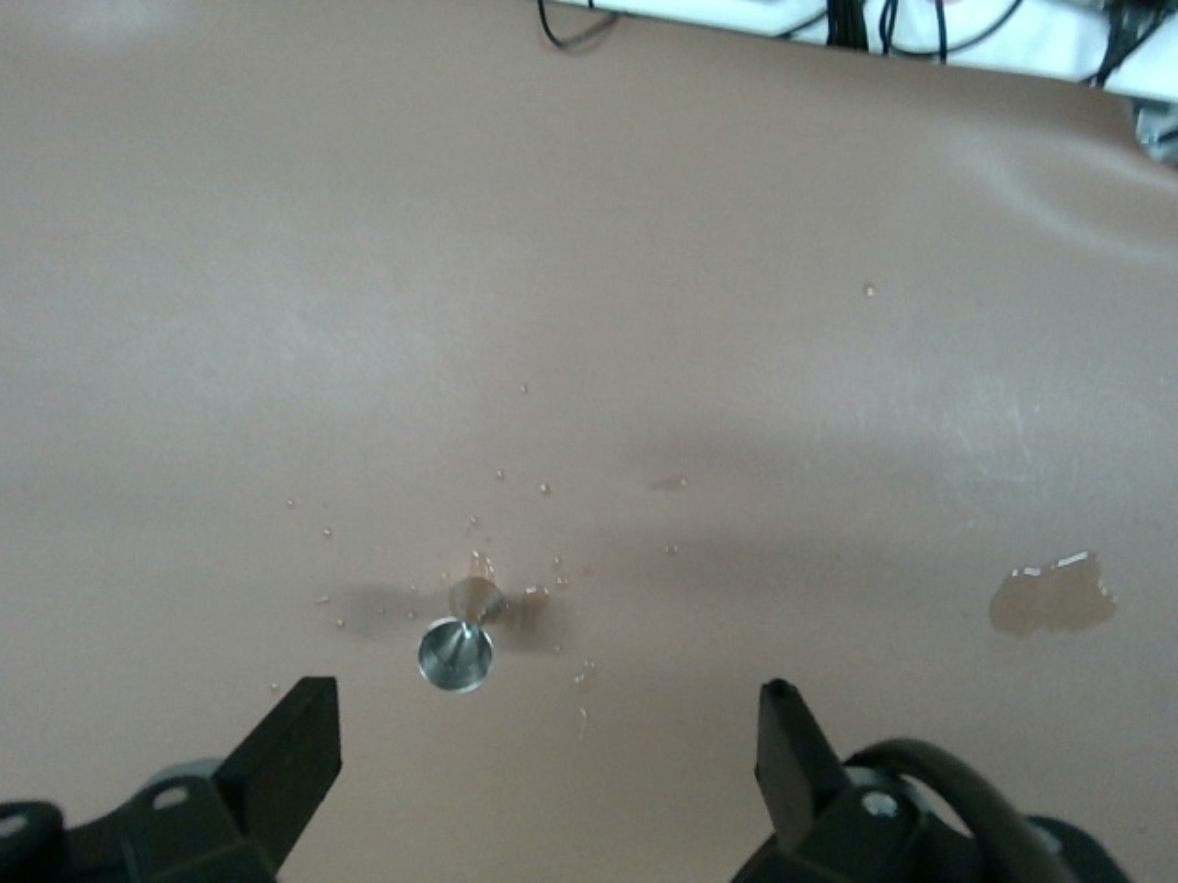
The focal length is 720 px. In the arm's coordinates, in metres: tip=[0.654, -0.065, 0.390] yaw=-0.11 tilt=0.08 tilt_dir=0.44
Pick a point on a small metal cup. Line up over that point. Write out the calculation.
Small metal cup: pixel (455, 653)
Spot straight below the gripper: (547, 505)
Error right in the picture: about -0.062 m
Error up in the picture: about -0.080 m
Picture right, in the arm's axes = (cos(yaw), sin(yaw)) = (cos(-0.11), sin(-0.11)) = (0.994, -0.110)
Picture up, in the arm's axes = (-sin(yaw), cos(yaw)) = (0.110, 0.994)
Move = error right * picture right + error up * picture up = -0.062 * (0.994, -0.110) + (-0.080) * (0.110, 0.994) = (-0.070, -0.073) m
Target = tip + move = (0.654, -0.065) + (-0.070, -0.073) = (0.584, -0.138) m
Length of the move = sqrt((-0.070)^2 + (-0.073)^2) = 0.101 m
Lined up before moving (within 0.02 m)? 0.101 >= 0.02, so no
